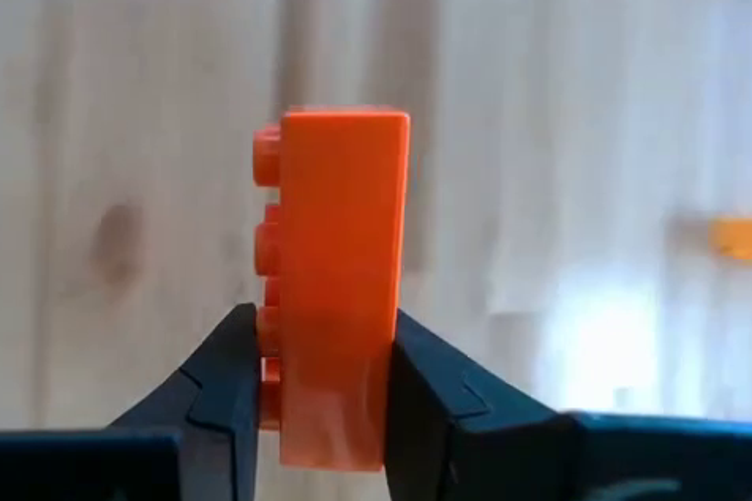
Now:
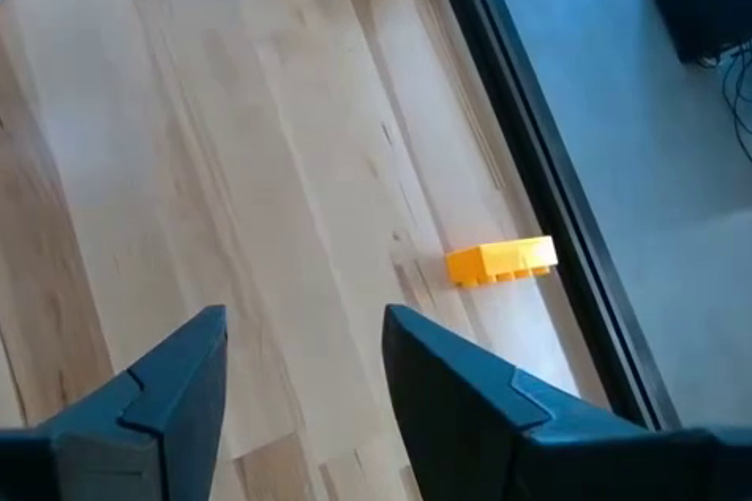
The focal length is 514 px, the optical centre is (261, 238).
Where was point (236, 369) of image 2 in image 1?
[522, 237]
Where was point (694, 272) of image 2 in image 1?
out of view
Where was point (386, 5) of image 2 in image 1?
out of view
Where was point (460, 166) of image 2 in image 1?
out of view
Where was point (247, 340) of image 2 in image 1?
[538, 217]
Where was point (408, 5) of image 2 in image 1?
out of view
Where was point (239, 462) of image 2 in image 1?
[497, 318]
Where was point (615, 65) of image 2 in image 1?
out of view
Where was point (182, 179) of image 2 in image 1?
[538, 44]
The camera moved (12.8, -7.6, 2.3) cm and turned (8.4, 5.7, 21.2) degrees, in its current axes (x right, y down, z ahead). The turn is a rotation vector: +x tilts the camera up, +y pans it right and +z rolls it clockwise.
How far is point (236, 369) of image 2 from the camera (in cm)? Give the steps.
In image 1: (522, 237)
Lens distortion: small
Without the rotation = (522, 237) rotated by (-8.4, -5.7, -21.2) degrees = (457, 228)
Parallax in x = 457 - 236 = 221 px
Pixels from centre = 457 - 261 = 196 px
Depth = (focal length · move right - pixels from centre · move ahead) / parallax = (514 · 12.8 - 196 · 2.3) / 221 = (6579.2 - 450.8) / 221 = 6128.4 / 221 = 27.7 cm
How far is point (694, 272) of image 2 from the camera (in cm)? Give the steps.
In image 1: out of view, so can't triangulate
Depth ≈ 188.3 cm
